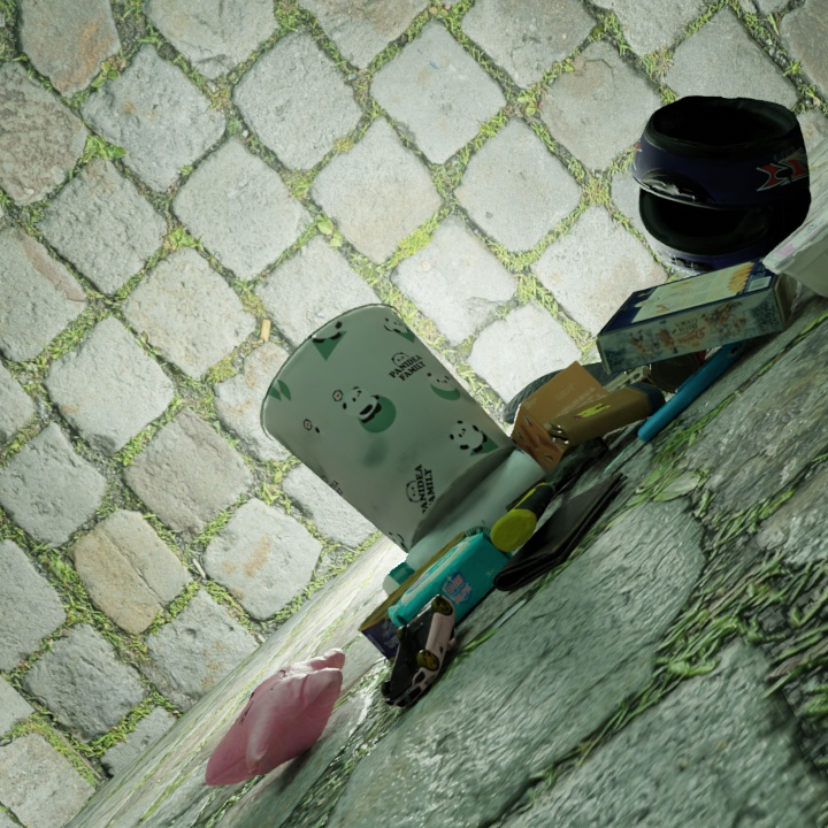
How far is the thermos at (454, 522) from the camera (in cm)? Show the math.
Opposite edges: (384, 591), (534, 459)
Actual size across the line of sight ≈ 22.8 cm
Size in the image = √((534 - 384)² + (591 - 459)²) = 200 px
Focal length ≈ 1060 px
Distance = focal length · actual size / size in the image = 1060 · 22.8 / 200 = 120.8 cm
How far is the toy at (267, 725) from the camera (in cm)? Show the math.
Opposite edges: (205, 784), (343, 652)
Actual size across the line of sight ≈ 18.7 cm
Size in the image = √((343 - 205)² + (784 - 652)²) = 191 px
Distance = focal length · actual size / size in the image = 1060 · 18.7 / 191 = 103.8 cm
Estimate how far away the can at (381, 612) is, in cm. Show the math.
Opposite edges: (464, 532), (387, 657)
Actual size across the line of sight ≈ 15.3 cm
Size in the image = √((464 - 387)² + (657 - 532)²) = 147 px
Distance = focal length · actual size / size in the image = 1060 · 15.3 / 147 = 110.3 cm
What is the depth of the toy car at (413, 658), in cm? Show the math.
Opposite edges: (441, 595), (404, 707)
Actual size across the line of sight ≈ 10.0 cm
Size in the image = √((441 - 404)² + (707 - 595)²) = 118 px
Distance = focal length · actual size / size in the image = 1060 · 10.0 / 118 = 89.8 cm
